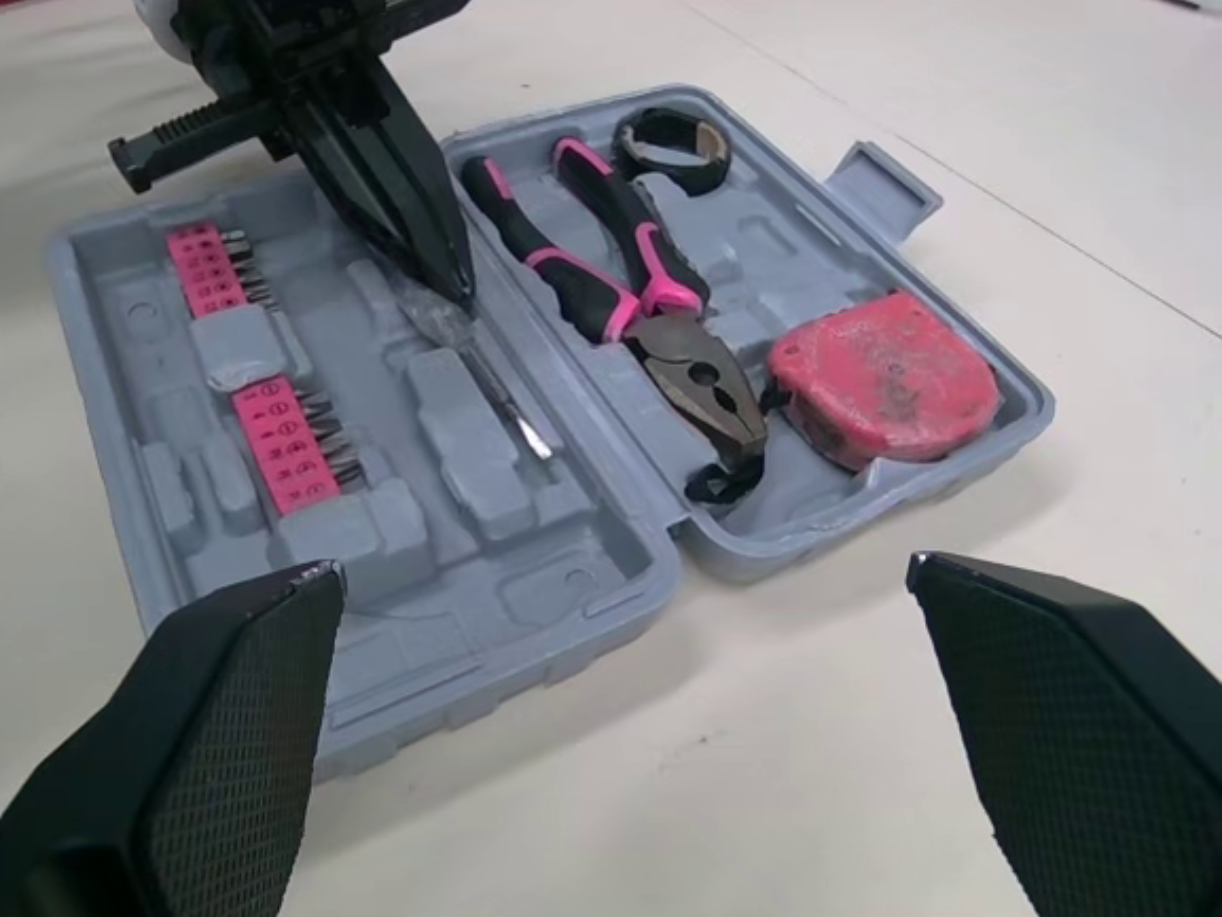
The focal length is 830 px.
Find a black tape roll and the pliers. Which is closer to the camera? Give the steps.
Black tape roll: at (659, 128), depth ~ 32.2 cm
Pliers: at (687, 361), depth ~ 24.5 cm
Depths: 24.5 < 32.2
Closer: pliers
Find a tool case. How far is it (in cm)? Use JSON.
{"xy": [505, 566], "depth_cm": 20.7}
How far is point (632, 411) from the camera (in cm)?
23.2
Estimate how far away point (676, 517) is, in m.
0.211
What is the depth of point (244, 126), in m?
0.244
